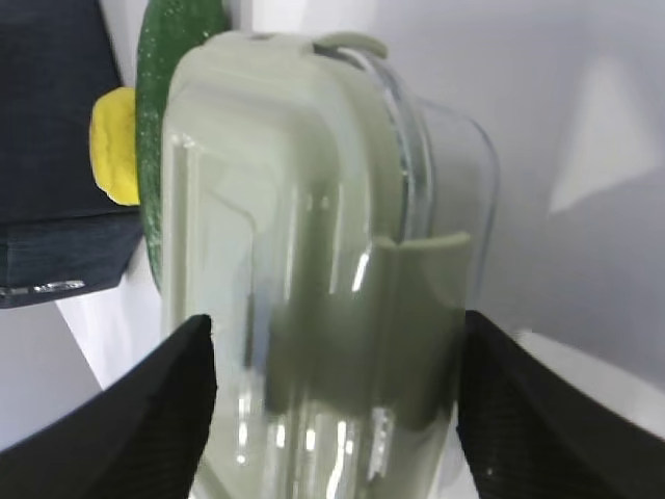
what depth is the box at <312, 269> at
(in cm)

Close to 10.1 centimeters.

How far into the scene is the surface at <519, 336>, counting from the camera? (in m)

About 0.140 meters.

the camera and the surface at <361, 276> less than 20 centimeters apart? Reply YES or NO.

YES

